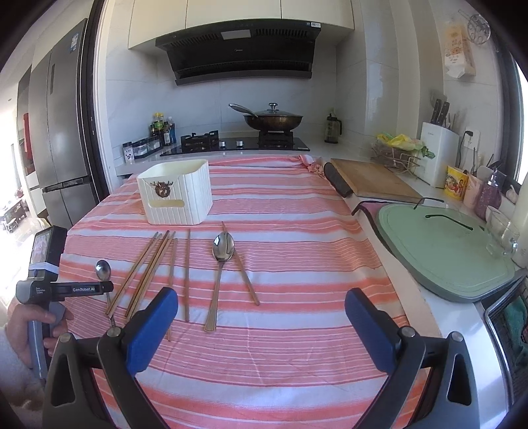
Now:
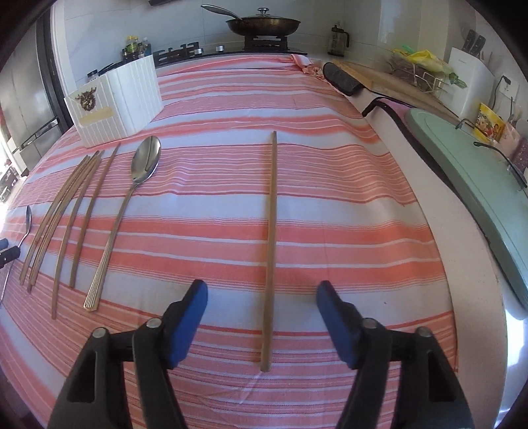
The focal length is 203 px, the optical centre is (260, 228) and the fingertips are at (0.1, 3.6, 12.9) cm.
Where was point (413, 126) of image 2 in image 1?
[378, 224]
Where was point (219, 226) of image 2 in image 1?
[282, 287]
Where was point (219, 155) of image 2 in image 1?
[270, 248]
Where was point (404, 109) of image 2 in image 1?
[376, 210]
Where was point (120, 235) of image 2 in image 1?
[220, 292]
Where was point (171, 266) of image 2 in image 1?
[260, 306]
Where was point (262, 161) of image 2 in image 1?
[296, 252]
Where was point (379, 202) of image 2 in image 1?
[360, 269]
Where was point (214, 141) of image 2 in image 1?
[264, 239]
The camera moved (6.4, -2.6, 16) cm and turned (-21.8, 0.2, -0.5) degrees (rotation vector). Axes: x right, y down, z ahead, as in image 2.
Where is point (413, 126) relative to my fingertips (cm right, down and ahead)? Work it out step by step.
Same point in image 1: (378, 224)
Lens distortion: too large to triangulate
Depth by eye ≈ 13.5 cm
Right of the camera ≈ 14.7 cm
Down from the camera ≈ -9.8 cm
From the fingertips = (right, down, depth) - fingertips = (14.7, -9.8, 13.5) - (0.1, 3.6, 12.9) = (14.6, -13.4, 0.6) cm
Would the fingertips close on that exact spot? no
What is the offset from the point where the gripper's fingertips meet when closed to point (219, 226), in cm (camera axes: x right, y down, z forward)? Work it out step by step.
Same point in image 1: (282, 287)
Lens distortion: small
With the camera's turn undone = (282, 287) rotated by (21.8, -0.2, 0.5) degrees = (280, 208)
Shift in x = 280 - 219 = 61 px
Pixels from centre = 280 - 260 = 20 px
Depth = (focal length * move right - pixels from centre * move ahead) / shift = (203 * 6.4 - 20 * 16) / 61 = (1299.2 - 320) / 61 = 979.2 / 61 = 16.1 cm
Right of the camera = (x - centre x) * depth / focal length = (219 - 260) * 16.1 / 203 = -3.3 cm
Down from the camera = (y - centre y) * depth / focal length = (226 - 228) * 16.1 / 203 = -0.2 cm
From the fingertips = (right, down, depth) - fingertips = (-3.3, -0.2, 16.1) - (0.1, 3.6, 12.9) = (-3.4, -3.8, 3.2) cm
Would the fingertips close on that exact spot? no
